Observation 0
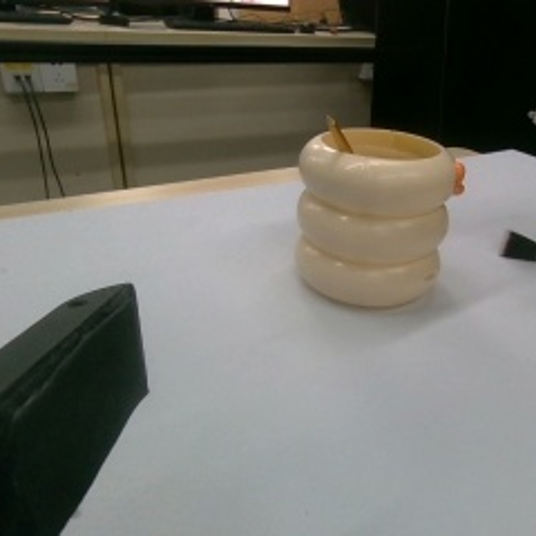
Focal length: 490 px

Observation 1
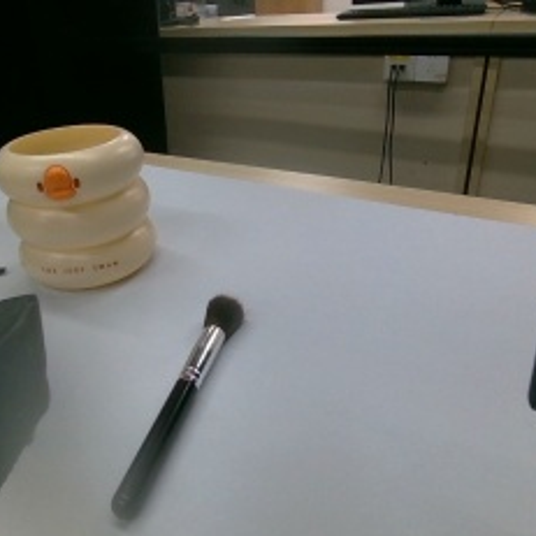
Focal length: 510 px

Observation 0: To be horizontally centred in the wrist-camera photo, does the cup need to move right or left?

Left.

